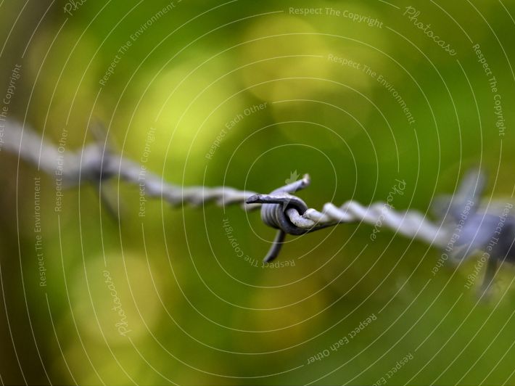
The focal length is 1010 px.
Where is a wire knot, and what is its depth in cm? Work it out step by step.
Position in the image: (281, 212)
Endpoints: (268, 261), (289, 183)
Size in the image = √((289 - 268)² + (261 - 183)²) = 81 px
True size ≈ 2.8 cm
Distance = focal length × true size / size in the image = 1010 × 2.8 / 81 = 34.9 cm
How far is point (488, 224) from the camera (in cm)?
36.1
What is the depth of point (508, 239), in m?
0.35
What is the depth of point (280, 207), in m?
0.35
